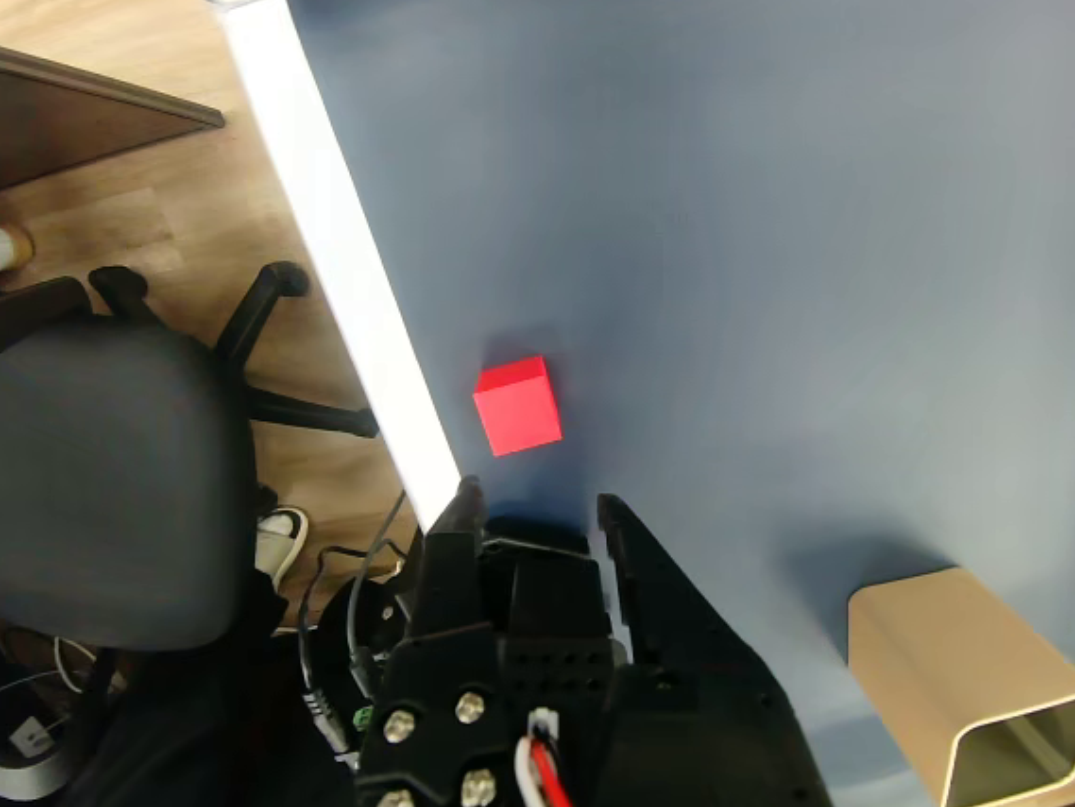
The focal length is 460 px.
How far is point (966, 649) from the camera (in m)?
0.215
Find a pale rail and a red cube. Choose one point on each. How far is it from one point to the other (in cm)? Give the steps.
Pale rail: pixel (354, 297), depth ≈ 19.1 cm
Red cube: pixel (518, 405), depth ≈ 17.8 cm
Gap across the image ≈ 8.1 cm
Depth gap = 19.1 - 17.8 = 1.3 cm
Distance = sqrt(gap across the image^2 + depth gap^2) = sqrt(8.1^2 + 1.3^2) = 8.2 cm
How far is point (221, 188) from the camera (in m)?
0.881
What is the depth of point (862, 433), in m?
0.228
